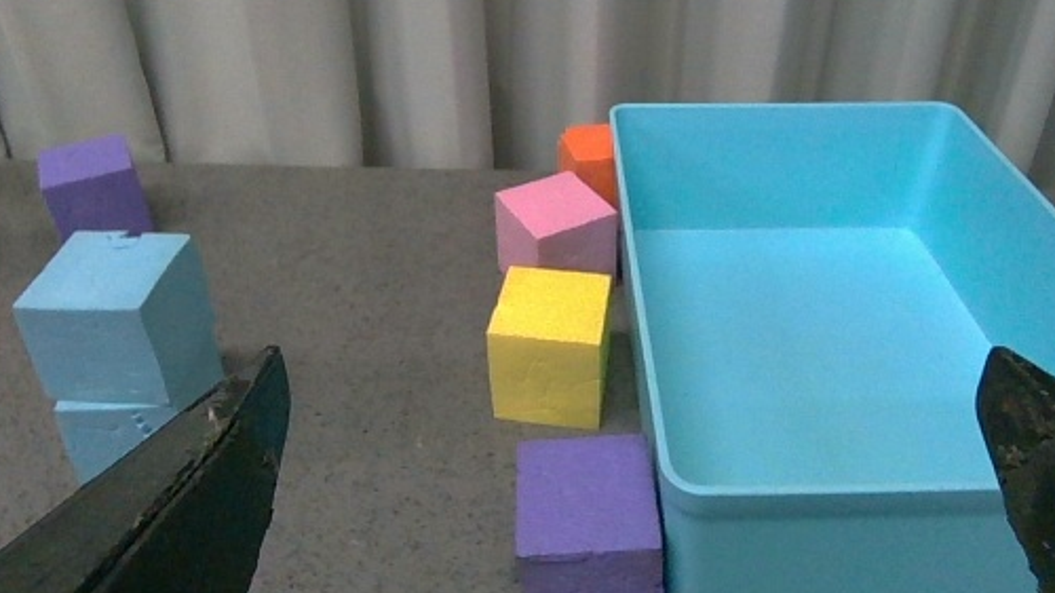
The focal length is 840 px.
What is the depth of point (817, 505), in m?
0.307
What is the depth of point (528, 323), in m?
0.436
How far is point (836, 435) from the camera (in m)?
0.453
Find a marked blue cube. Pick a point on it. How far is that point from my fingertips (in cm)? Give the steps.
Where the fingertips would meet: pixel (613, 370), depth ≈ 10.0 cm
Marked blue cube: pixel (112, 317), depth ≈ 37.3 cm
Forward = object depth - fingertip depth = 37.3 - 10.0 = 27.3 cm
Right of the fingertips ≈ -20.2 cm
Down from the fingertips ≈ 3.8 cm
Distance = √(forward² + right² + down²) = √(27.3² + (-20.2)² + 3.8²) = 34.2 cm
